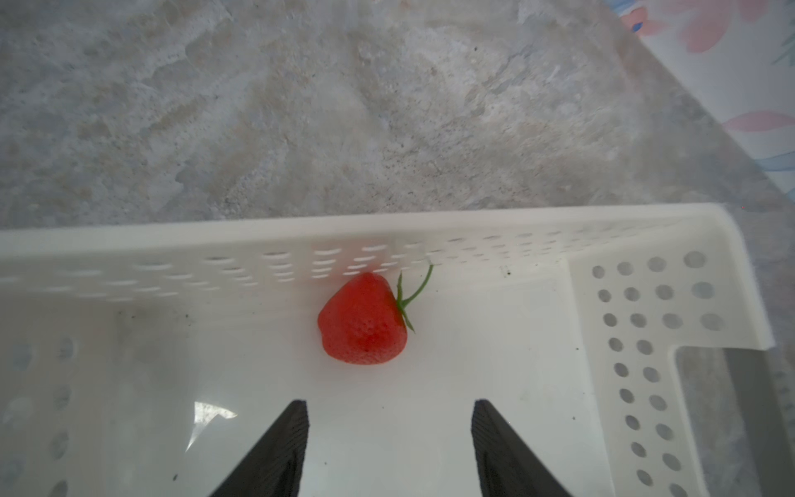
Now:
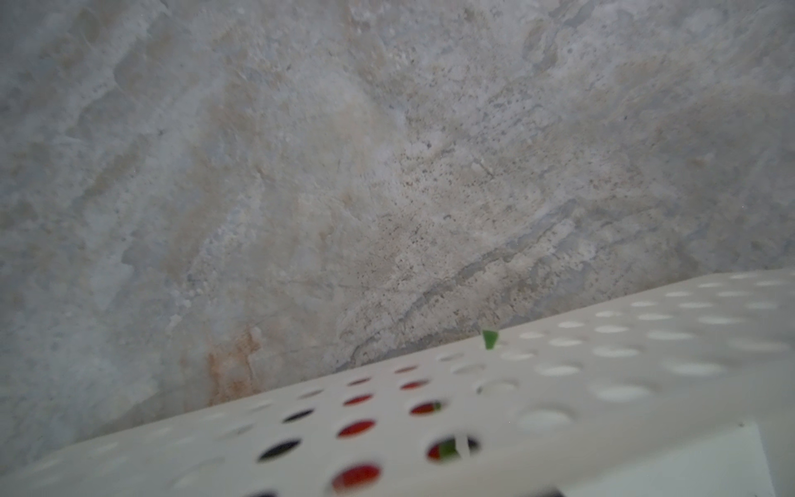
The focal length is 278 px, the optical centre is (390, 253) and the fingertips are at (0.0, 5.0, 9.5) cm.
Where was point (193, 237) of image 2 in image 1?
[233, 173]
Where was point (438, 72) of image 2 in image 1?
[412, 101]
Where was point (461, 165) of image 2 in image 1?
[422, 162]
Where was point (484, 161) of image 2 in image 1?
[436, 163]
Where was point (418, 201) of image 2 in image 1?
[393, 179]
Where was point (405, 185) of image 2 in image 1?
[385, 167]
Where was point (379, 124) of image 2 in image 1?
[371, 125]
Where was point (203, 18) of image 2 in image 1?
[256, 28]
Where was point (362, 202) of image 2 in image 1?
[355, 173]
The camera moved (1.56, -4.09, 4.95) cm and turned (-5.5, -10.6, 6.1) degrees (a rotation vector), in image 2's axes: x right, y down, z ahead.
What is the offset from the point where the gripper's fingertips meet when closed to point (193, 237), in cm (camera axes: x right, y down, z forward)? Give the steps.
Match in image 1: (233, 173)
Lens distortion: small
Corrected for the turn = (233, 173) rotated by (5.5, 10.6, -6.1) degrees = (283, 165)
Shift in x = 283 - 193 = 90 px
Pixels from centre = 283 - 390 = -107 px
Depth = (focal length * move right - pixels from centre * move ahead) / shift = (278 * 1.56 - (-107) * 4.95) / 90 = (433.68 - (-529.65)) / 90 = 963.33 / 90 = 10.7 cm
Right of the camera = (x - centre x) * depth / focal length = (193 - 390) * 10.7 / 278 = -7.6 cm
Down from the camera = (y - centre y) * depth / focal length = (237 - 253) * 10.7 / 278 = -0.6 cm
Offset = (right, down, depth) - fingertips = (-7.6, -0.6, 10.7) - (0.0, 5.0, 9.5) = (-7.6, -5.6, 1.2) cm
Would the fingertips close on that exact spot? no
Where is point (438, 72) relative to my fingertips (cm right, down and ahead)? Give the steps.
Match in image 1: (412, 101)
Lens distortion: small, but non-square pixels can throw off triangulation
Estimated depth: about 12.5 cm
Right of the camera: about 2.2 cm
Down from the camera: about -7.7 cm
Offset = (right, down, depth) - fingertips = (2.2, -7.7, 12.5) - (0.0, 5.0, 9.5) = (2.2, -12.7, 3.0) cm
Would the fingertips close on that exact spot? no
